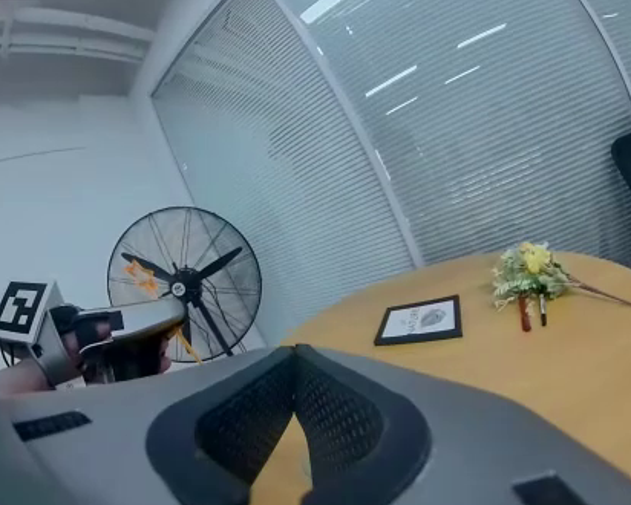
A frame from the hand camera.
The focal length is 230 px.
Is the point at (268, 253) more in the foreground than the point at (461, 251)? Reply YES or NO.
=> NO.
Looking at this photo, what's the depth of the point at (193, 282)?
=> 40.0 inches.
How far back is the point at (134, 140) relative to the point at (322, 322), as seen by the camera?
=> 17.4 inches.
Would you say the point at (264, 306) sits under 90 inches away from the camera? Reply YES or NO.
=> YES.
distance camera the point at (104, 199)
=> 41.4 inches.
